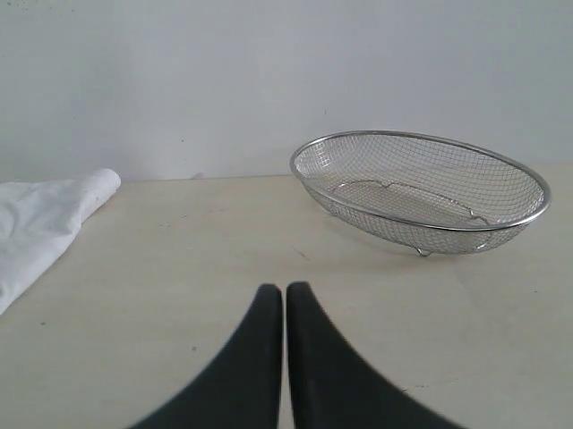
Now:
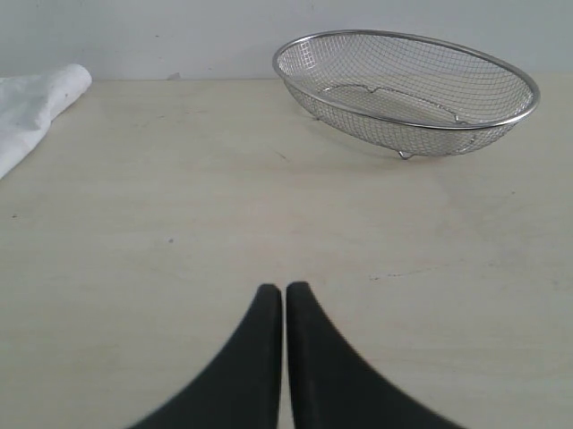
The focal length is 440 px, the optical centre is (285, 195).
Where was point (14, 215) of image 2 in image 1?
[42, 322]
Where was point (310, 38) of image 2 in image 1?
[324, 139]
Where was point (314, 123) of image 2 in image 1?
[332, 219]
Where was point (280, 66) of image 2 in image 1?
[297, 167]
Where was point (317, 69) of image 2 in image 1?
[332, 166]
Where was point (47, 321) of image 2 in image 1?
out of view
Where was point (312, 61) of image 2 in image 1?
[326, 159]
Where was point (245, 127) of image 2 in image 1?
[265, 225]
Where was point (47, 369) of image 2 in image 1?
out of view
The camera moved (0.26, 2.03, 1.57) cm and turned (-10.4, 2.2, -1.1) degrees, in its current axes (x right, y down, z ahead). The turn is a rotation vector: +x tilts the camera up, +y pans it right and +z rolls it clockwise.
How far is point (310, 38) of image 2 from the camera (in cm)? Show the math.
In image 1: (324, 139)
Lens distortion: small
With the camera's turn undone = (324, 139) rotated by (10.4, -2.2, 1.1) degrees = (310, 56)
Shift in y = 56 − 38 = 18 px
Pixels from centre = 56 − 195 = -139 px
Depth = (focal length × move down − pixels from centre × move ahead) ÷ shift = (440 × 2.03 − (-139) × 1.57) ÷ 18 = (893.2 − (-218.23)) ÷ 18 = 1111.43 ÷ 18 = 61.7 cm
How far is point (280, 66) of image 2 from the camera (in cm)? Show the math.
In image 1: (297, 167)
Lens distortion: small
With the camera's turn undone = (297, 167) rotated by (10.4, -2.2, 1.1) degrees = (281, 85)
Shift in y = 85 − 66 = 19 px
Pixels from centre = 85 − 195 = -110 px
Depth = (focal length × move down − pixels from centre × move ahead) ÷ shift = (440 × 2.03 − (-110) × 1.57) ÷ 19 = (893.2 − (-172.7)) ÷ 19 = 1065.9 ÷ 19 = 56.1 cm
